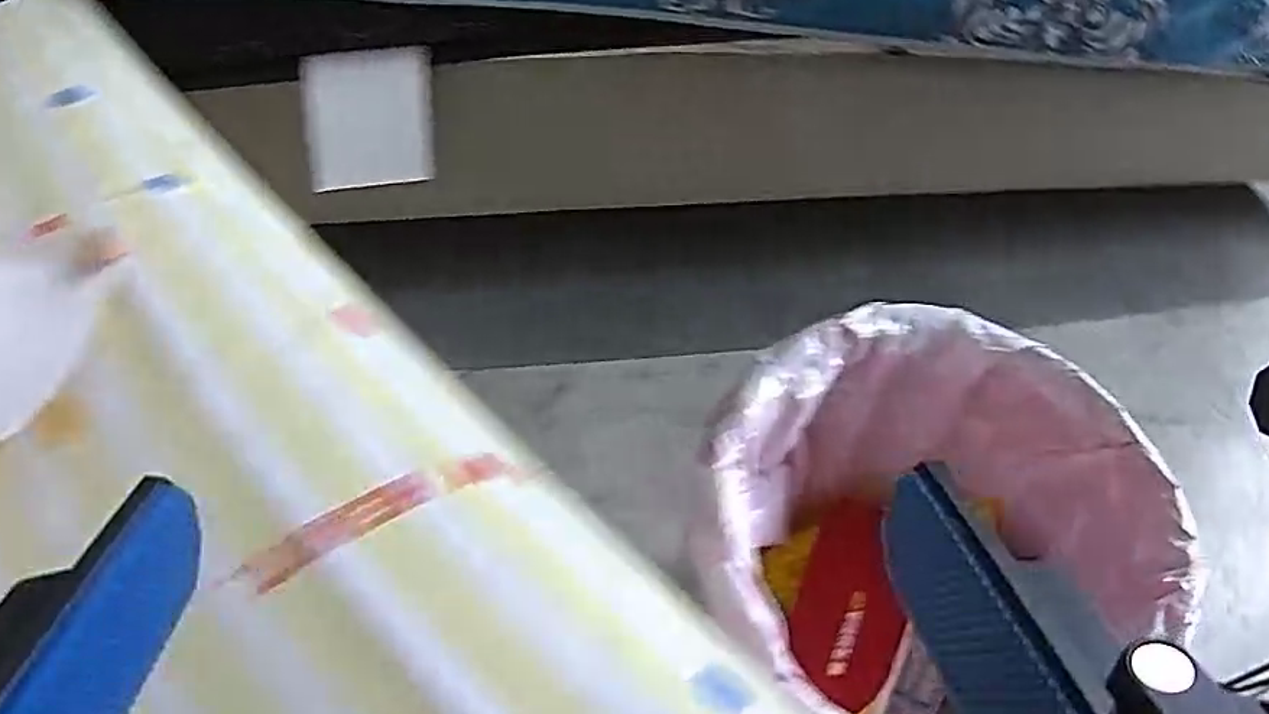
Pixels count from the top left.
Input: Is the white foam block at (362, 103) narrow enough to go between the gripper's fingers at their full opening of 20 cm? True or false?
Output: true
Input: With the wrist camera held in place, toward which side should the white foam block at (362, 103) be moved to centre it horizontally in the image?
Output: right
